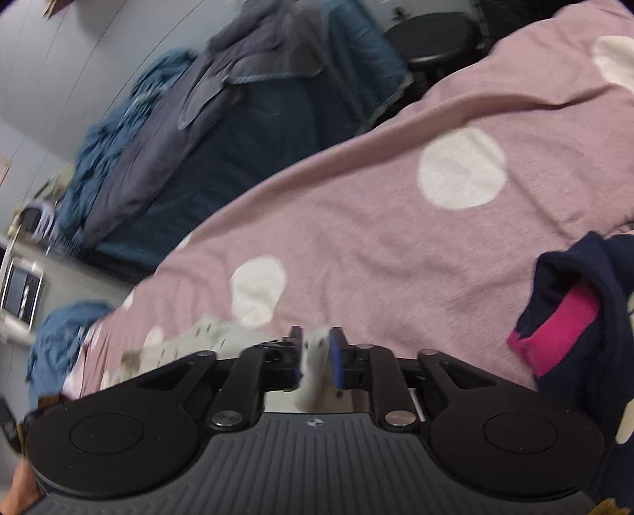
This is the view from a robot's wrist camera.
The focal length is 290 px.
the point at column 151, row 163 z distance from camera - 73 cm
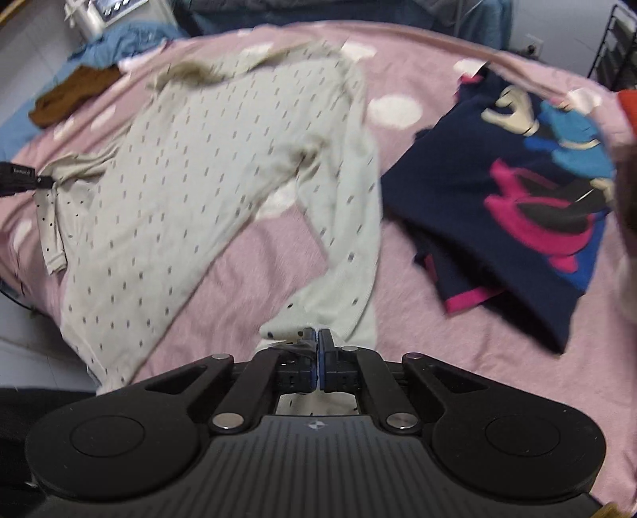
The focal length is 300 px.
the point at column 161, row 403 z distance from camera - 6 cm
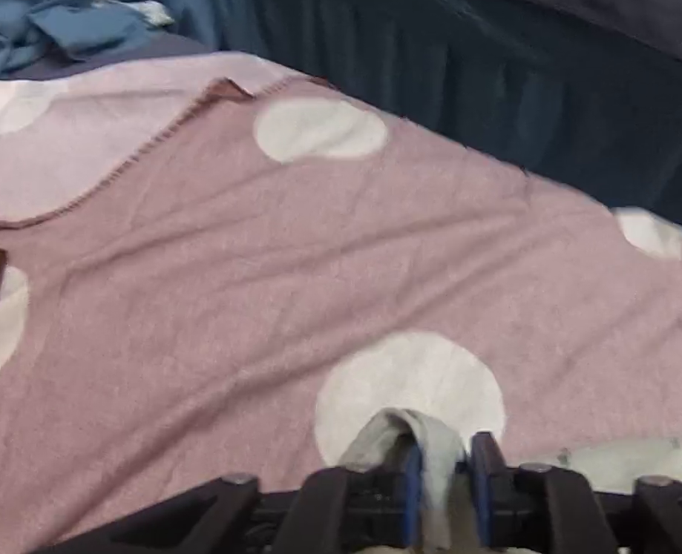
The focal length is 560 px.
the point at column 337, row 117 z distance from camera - 29 cm
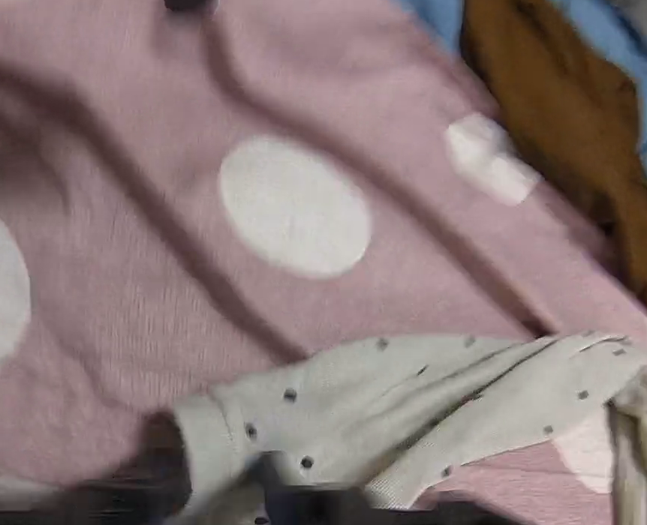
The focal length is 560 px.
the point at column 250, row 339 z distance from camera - 21 cm
